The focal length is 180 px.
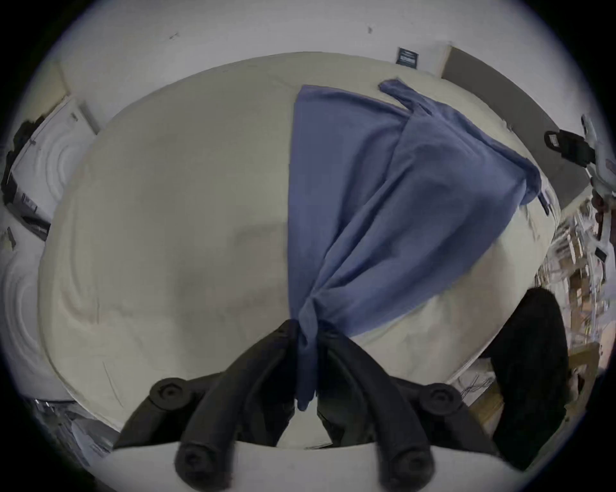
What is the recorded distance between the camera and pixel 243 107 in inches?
9.02

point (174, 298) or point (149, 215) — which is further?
point (149, 215)

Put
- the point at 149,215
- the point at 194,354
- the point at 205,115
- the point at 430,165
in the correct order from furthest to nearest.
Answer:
the point at 205,115 > the point at 430,165 > the point at 149,215 > the point at 194,354

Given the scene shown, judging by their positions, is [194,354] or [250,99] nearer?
[194,354]

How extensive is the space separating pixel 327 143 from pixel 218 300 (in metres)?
0.195

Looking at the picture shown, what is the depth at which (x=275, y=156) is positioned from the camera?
0.183 m

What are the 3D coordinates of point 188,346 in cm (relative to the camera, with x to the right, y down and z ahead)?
(-9.9, 8.2, 11.3)

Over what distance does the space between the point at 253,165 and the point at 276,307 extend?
14.6cm

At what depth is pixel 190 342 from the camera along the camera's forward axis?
0.115 meters

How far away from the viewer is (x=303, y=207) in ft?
0.528

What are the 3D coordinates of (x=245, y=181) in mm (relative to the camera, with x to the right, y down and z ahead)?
(-63, -65, 168)

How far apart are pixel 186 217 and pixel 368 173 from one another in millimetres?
192

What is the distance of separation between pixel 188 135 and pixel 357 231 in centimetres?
27.7

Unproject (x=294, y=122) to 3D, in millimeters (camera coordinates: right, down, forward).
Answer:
(-19, -164, 204)

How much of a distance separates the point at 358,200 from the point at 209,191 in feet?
0.489

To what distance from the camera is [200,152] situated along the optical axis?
0.601ft

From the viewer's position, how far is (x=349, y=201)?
16.5 cm

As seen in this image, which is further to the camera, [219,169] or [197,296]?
[219,169]

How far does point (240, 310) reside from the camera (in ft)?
0.422

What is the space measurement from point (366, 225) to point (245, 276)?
0.110 metres

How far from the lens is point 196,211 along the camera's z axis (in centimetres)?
15.3

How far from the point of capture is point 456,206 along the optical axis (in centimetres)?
16.7

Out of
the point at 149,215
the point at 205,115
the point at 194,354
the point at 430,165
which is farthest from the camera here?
the point at 205,115
